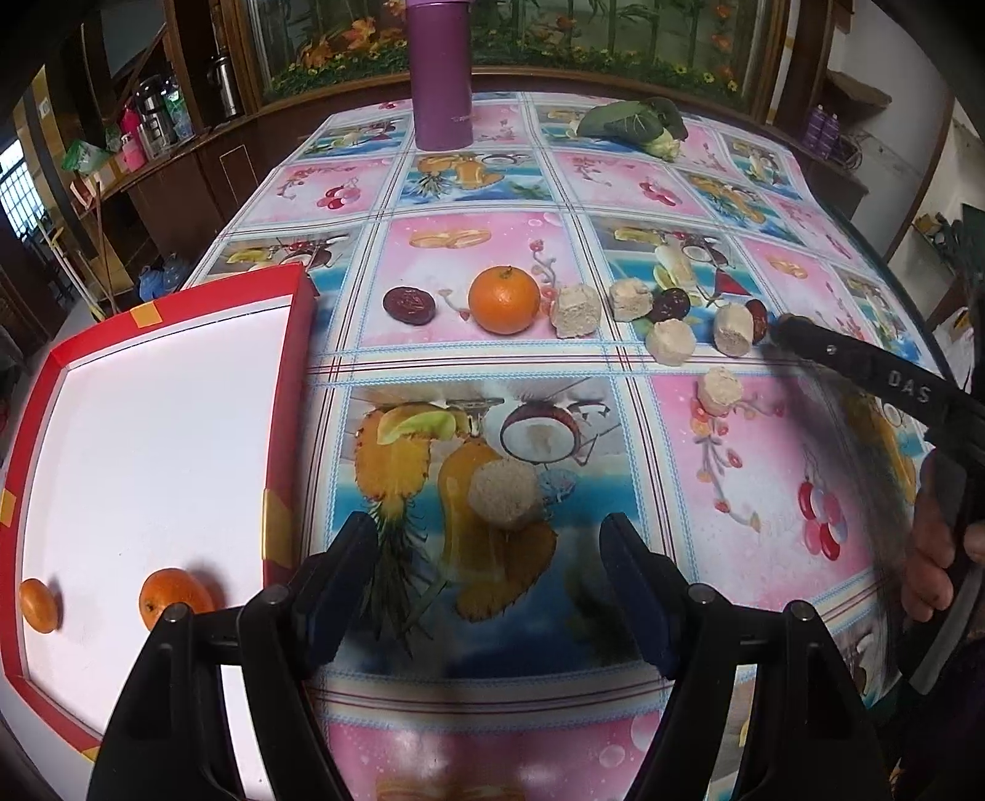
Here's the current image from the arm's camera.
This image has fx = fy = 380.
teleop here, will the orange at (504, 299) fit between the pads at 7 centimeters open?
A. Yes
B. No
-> A
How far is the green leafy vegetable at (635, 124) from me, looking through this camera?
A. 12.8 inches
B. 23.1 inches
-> A
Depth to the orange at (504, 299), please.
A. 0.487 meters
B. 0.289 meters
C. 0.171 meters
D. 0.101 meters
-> C
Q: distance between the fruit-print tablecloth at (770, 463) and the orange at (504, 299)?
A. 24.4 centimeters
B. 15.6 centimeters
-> B
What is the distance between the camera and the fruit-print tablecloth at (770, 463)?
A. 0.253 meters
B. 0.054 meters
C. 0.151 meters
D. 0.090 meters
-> C
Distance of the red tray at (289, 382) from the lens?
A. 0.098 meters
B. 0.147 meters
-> B
